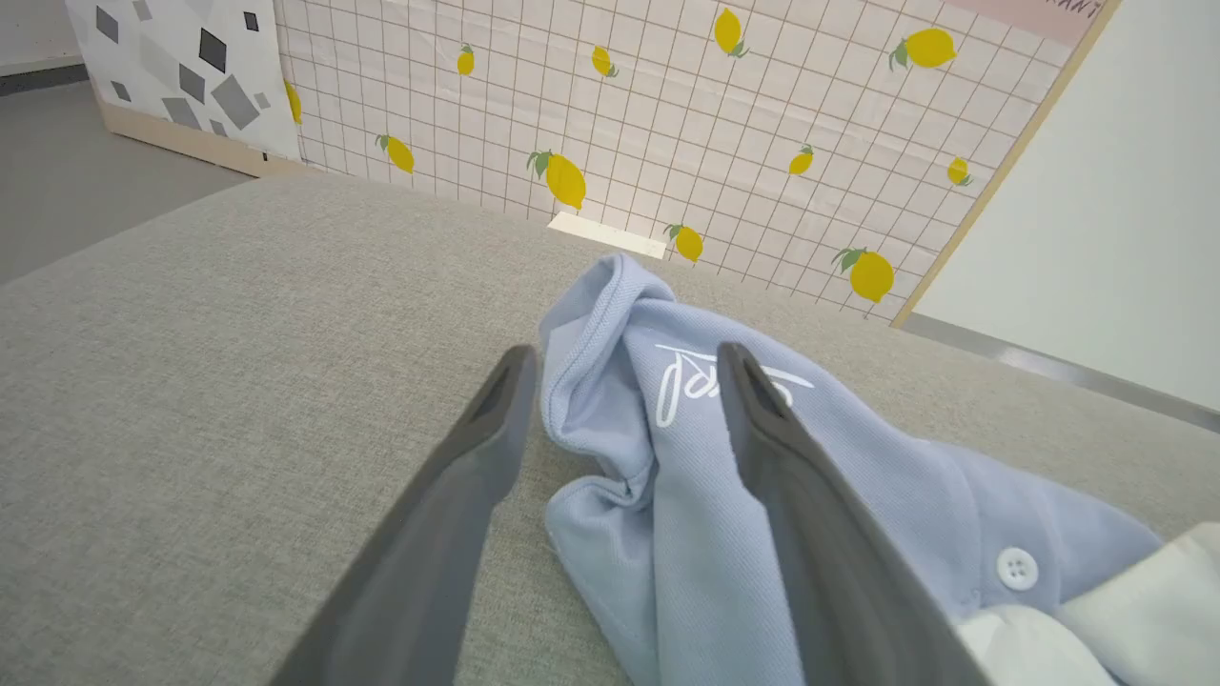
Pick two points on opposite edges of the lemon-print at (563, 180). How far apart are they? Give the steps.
Actual size ~ 12.0 cm
Edges: (535, 151), (582, 199)
Size in the image = sqrt((582 - 535)**2 + (199 - 151)**2) = 67 px
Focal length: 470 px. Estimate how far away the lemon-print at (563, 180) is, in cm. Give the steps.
Distance from the camera = focal length * actual size / size in the image = 470 * 12.0 / 67 = 84.2 cm
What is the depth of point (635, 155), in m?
0.817
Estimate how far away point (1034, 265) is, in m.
0.948
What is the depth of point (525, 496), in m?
0.181
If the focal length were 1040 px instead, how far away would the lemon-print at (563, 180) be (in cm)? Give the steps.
Distance from the camera = focal length * actual size / size in the image = 1040 * 12.0 / 67 = 186.3 cm
